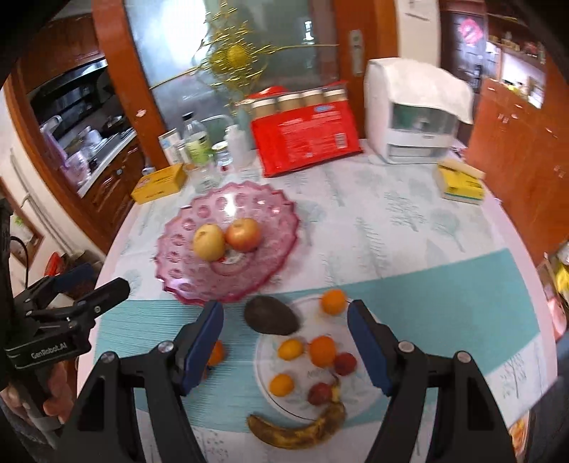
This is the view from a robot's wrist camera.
Query: Of the yellow box seen at 164,182 and the white plate, which lies nearer to the camera?
Result: Of the yellow box seen at 164,182 and the white plate, nearest the camera position is the white plate.
Query: What's farther from the viewpoint: the yellow book seen at 457,185 or the brown overripe banana?
Result: Depth comparison of the yellow book seen at 457,185 and the brown overripe banana: the farther is the yellow book.
Query: Camera-to-red apple seen at 244,237 range in centimetres?
Result: Seen from the camera, the red apple seen at 244,237 lies at a depth of 37.3 centimeters.
Query: Tell me if the red apple seen at 244,237 would slide into a 16 centimeters opening without touching the sides.
Result: Yep.
Query: what is distance between the brown overripe banana seen at 320,430 and the white plate seen at 358,396
(Unit: centimetres)
Result: A straight line from the brown overripe banana seen at 320,430 to the white plate seen at 358,396 would be 7.4 centimeters long.
